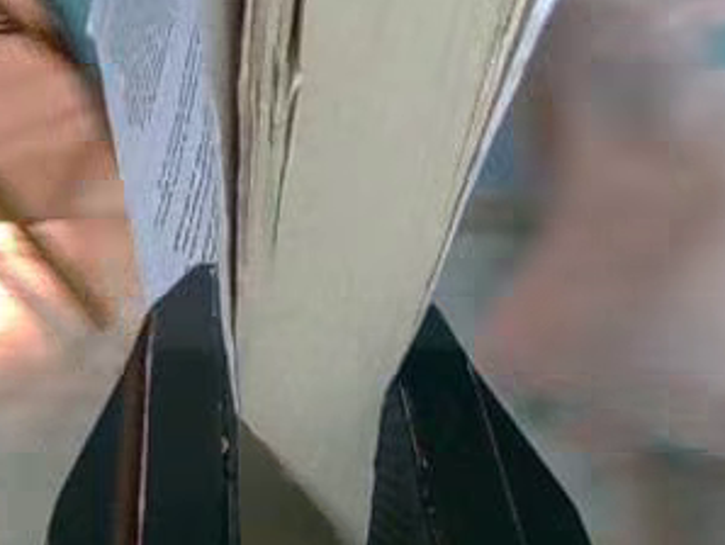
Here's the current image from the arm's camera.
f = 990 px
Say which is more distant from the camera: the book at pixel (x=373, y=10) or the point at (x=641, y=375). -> the point at (x=641, y=375)
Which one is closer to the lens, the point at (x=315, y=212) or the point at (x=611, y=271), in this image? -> the point at (x=315, y=212)
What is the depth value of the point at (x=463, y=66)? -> approximately 6.4 cm
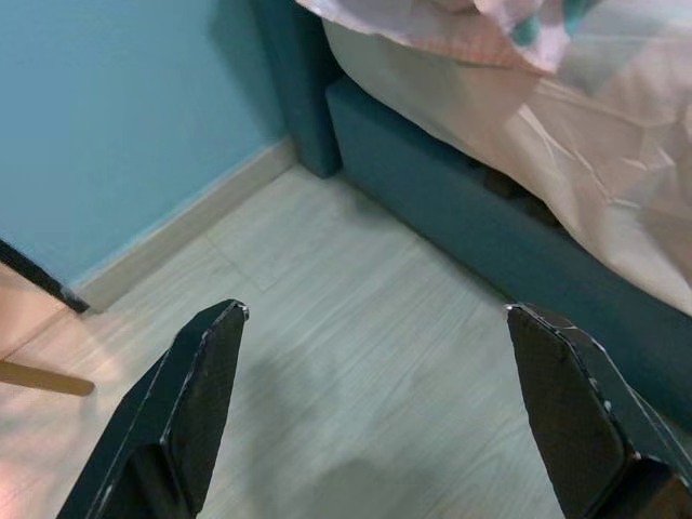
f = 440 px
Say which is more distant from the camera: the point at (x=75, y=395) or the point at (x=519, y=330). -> the point at (x=75, y=395)
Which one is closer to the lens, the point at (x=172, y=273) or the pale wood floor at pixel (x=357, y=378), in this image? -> the pale wood floor at pixel (x=357, y=378)
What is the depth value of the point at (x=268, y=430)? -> approximately 60.7 cm
